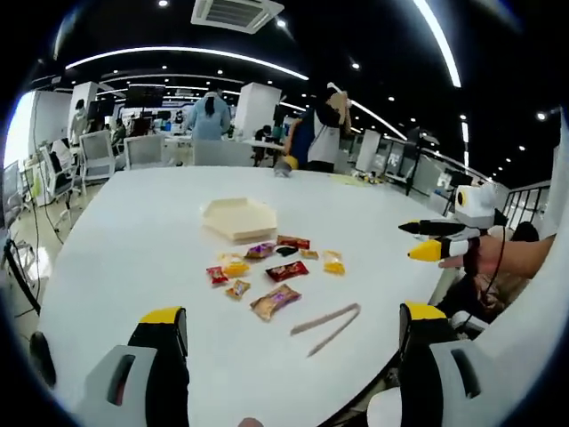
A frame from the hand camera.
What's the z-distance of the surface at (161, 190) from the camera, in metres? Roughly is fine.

0.59

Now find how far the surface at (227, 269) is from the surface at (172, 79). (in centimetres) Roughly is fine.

686

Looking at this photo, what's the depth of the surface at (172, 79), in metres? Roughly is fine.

3.88

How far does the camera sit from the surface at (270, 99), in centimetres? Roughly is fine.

505

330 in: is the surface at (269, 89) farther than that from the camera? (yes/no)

No.

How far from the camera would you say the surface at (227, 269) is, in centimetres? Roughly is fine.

32

